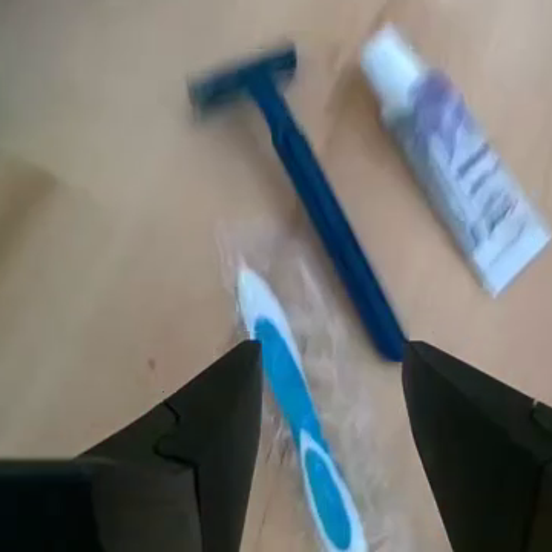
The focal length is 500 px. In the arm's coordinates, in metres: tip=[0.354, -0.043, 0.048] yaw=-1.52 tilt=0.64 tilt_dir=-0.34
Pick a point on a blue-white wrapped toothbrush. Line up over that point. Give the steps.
Blue-white wrapped toothbrush: at (287, 382)
Going straight down, the gripper lands at: (276, 378)
Offset right in the image ≈ 0.004 m
Offset up in the image ≈ -0.001 m
Image right, in the arm's axes = (cos(yaw), sin(yaw)) = (cos(-1.52), sin(-1.52)) = (0.051, -0.999)
Image up, in the arm's axes = (-sin(yaw), cos(yaw)) = (0.999, 0.051)
Move = offset right × image right + offset up × image up = 0.004 × (0.051, -0.999) + (-0.001) × (0.999, 0.051) = (-0.001, -0.004) m
Target = tip + move = (0.354, -0.043) + (-0.001, -0.004) = (0.353, -0.047) m
Distance to move = √((-0.001)² + (-0.004)²) = 0.004 m
Lined up before moving (within 0.02 m)? 0.004 < 0.02, so yes
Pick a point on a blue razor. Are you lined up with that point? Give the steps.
Blue razor: at (324, 212)
Going straight down, the gripper lands at: (276, 378)
Offset right in the image ≈ 0.014 m
Offset up in the image ≈ 0.055 m
Image right, in the arm's axes = (cos(yaw), sin(yaw)) = (cos(-1.52), sin(-1.52)) = (0.051, -0.999)
Image up, in the arm's axes = (-sin(yaw), cos(yaw)) = (0.999, 0.051)
Move = offset right × image right + offset up × image up = 0.014 × (0.051, -0.999) + 0.055 × (0.999, 0.051) = (0.056, -0.011) m
Target = tip + move = (0.354, -0.043) + (0.056, -0.011) = (0.410, -0.054) m
Distance to move = √(0.056² + (-0.011)²) = 0.057 m
Lined up (within 0.02 m)? 0.057 ≥ 0.02, so no
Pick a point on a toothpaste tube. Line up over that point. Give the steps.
Toothpaste tube: at (456, 169)
Going straight down, the gripper lands at: (276, 378)
Offset right in the image ≈ 0.061 m
Offset up in the image ≈ 0.073 m
Image right, in the arm's axes = (cos(yaw), sin(yaw)) = (cos(-1.52), sin(-1.52)) = (0.051, -0.999)
Image up, in the arm's axes = (-sin(yaw), cos(yaw)) = (0.999, 0.051)
Move = offset right × image right + offset up × image up = 0.061 × (0.051, -0.999) + 0.073 × (0.999, 0.051) = (0.076, -0.057) m
Target = tip + move = (0.354, -0.043) + (0.076, -0.057) = (0.430, -0.100) m
Distance to move = √(0.076² + (-0.057)²) = 0.095 m
Lined up before moving (within 0.02 m)? 0.095 ≥ 0.02, so no
